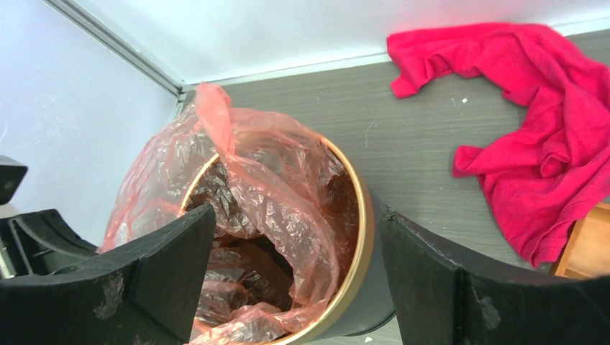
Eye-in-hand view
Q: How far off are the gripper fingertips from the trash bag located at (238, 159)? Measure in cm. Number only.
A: 10.3
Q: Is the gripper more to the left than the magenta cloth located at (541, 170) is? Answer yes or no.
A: Yes
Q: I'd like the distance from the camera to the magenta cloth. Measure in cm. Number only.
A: 41.8
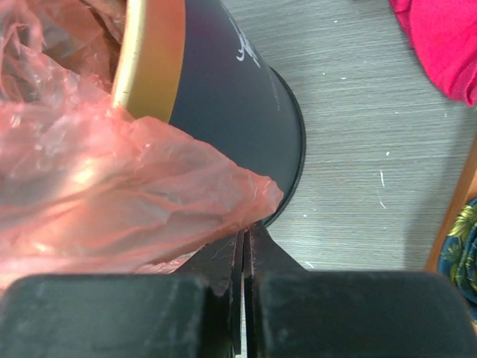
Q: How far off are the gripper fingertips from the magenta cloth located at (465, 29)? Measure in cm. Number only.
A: 27.8
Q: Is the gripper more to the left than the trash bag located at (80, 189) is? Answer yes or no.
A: No
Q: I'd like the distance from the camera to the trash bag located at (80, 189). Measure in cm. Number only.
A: 9.5
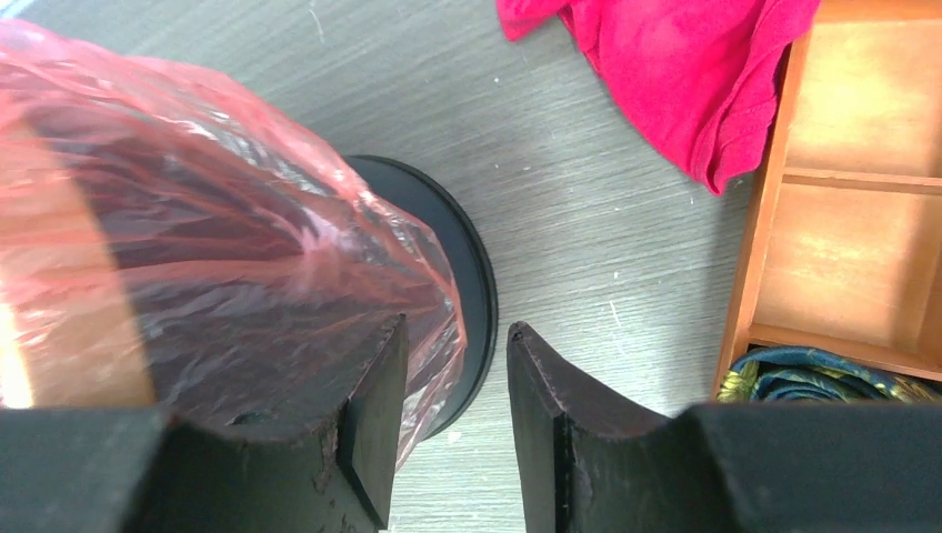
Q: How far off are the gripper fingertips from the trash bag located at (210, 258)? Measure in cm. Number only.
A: 7.2
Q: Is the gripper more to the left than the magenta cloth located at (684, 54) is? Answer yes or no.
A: Yes
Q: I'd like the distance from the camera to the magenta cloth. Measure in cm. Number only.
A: 25.0
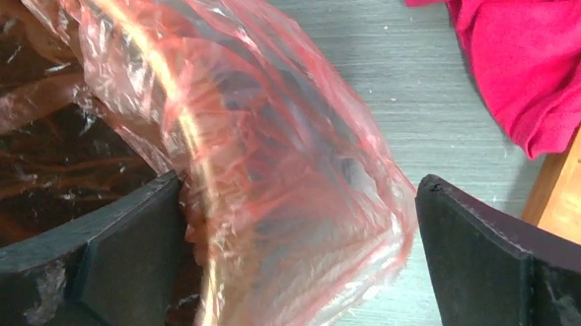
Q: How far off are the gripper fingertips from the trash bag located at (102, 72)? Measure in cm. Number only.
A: 7.7
